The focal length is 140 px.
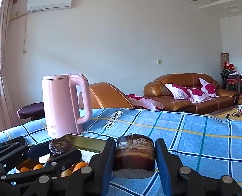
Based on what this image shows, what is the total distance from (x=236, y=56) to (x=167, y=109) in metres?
3.20

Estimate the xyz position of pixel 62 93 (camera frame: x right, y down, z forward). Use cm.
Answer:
(-19.0, -1.7, 44.3)

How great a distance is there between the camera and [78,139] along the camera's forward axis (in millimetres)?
378

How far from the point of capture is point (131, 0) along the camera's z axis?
2.38m

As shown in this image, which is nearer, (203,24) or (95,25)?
(95,25)

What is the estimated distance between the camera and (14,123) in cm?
169.5

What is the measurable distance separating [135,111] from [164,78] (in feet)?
7.63

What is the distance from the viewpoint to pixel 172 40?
2.82 metres

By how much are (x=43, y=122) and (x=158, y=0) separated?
324.9 cm

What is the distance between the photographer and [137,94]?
8.887 ft

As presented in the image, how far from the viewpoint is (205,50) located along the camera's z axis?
3.20 meters

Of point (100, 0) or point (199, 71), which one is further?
point (199, 71)

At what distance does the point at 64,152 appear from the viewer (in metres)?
0.16

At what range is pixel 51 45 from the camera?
2059mm

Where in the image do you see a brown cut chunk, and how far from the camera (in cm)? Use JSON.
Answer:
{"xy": [134, 156], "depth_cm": 9.7}

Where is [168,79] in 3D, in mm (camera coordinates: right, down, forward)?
(908, -370, 2632)

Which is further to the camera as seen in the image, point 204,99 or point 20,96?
point 204,99

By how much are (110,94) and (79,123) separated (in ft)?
2.77
